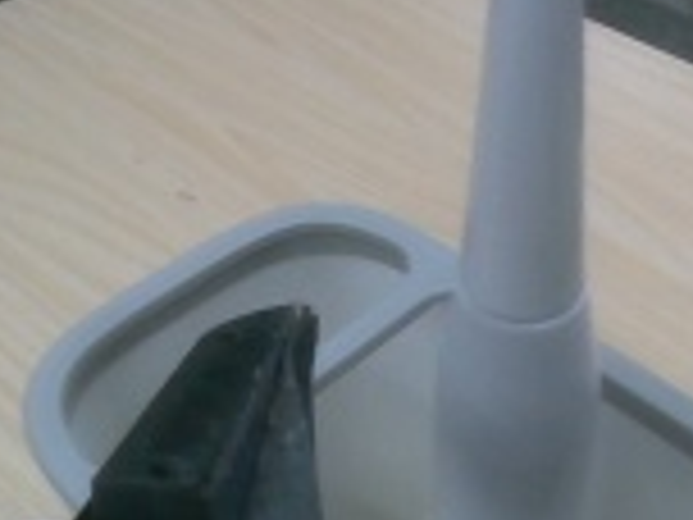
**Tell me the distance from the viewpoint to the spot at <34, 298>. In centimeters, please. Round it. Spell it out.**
thirty-five centimetres

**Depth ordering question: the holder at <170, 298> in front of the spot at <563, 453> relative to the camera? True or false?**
false

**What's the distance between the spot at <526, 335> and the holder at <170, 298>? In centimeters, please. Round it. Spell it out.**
eight centimetres

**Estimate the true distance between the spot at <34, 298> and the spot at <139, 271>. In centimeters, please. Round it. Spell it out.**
four centimetres

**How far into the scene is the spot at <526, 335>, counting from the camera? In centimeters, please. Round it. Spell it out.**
twelve centimetres

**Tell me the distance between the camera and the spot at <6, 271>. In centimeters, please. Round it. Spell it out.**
thirty-six centimetres

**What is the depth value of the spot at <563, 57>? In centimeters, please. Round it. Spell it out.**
ten centimetres

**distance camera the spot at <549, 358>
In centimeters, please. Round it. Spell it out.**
twelve centimetres

